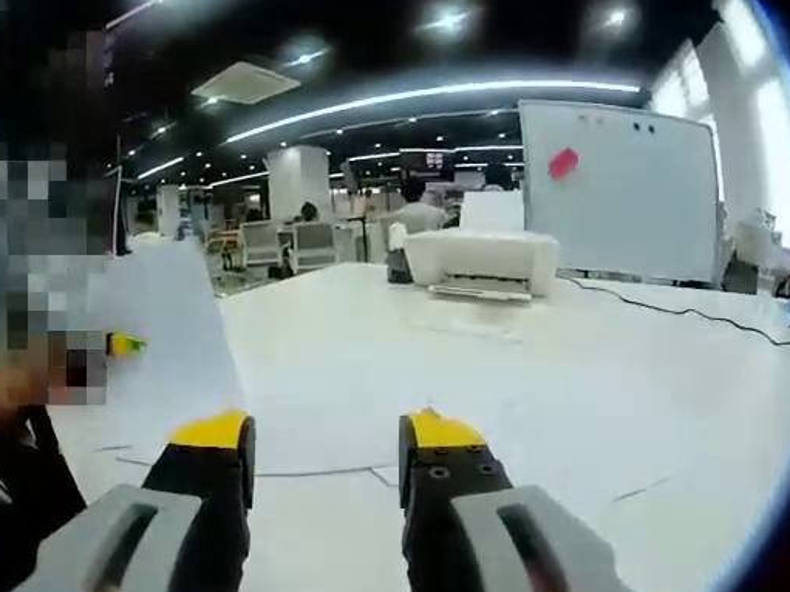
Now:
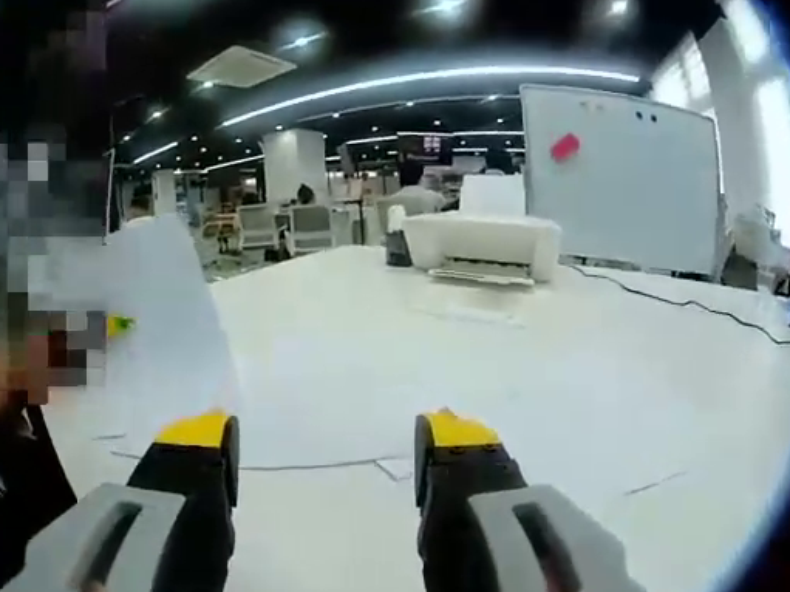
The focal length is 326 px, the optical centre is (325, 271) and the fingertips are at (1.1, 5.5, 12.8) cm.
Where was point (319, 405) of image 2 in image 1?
[319, 417]
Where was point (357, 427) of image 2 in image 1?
[354, 436]
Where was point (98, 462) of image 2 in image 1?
[104, 471]
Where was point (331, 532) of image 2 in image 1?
[327, 536]
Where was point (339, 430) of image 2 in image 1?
[337, 440]
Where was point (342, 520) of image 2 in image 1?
[338, 524]
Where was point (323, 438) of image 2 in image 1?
[323, 447]
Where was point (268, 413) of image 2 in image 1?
[272, 424]
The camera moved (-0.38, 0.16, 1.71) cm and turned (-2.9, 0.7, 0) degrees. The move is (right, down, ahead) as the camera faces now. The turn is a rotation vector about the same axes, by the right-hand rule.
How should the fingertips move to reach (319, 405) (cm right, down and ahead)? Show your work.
In image 1: (319, 417)
Lens distortion: small
With the camera's turn undone = (319, 417) rotated by (2.9, -0.7, 0) degrees = (315, 398)
Shift in y = 398 - 405 = -7 px, too small to triangulate
Depth by eye ≈ 32.4 cm
Right of the camera ≈ -0.7 cm
Down from the camera ≈ 14.1 cm
From the fingertips = (right, down, depth) - fingertips = (-0.7, 14.1, 32.4) - (1.1, 5.5, 12.8) = (-1.8, 8.6, 19.6) cm
Between the fingers? no
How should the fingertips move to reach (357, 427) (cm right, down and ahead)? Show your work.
In image 1: (354, 436)
Lens distortion: too large to triangulate
Depth by eye ≈ 28.6 cm
Right of the camera ≈ 3.0 cm
Down from the camera ≈ 14.8 cm
From the fingertips = (right, down, depth) - fingertips = (3.0, 14.8, 28.6) - (1.1, 5.5, 12.8) = (1.9, 9.3, 15.8) cm
Between the fingers? no
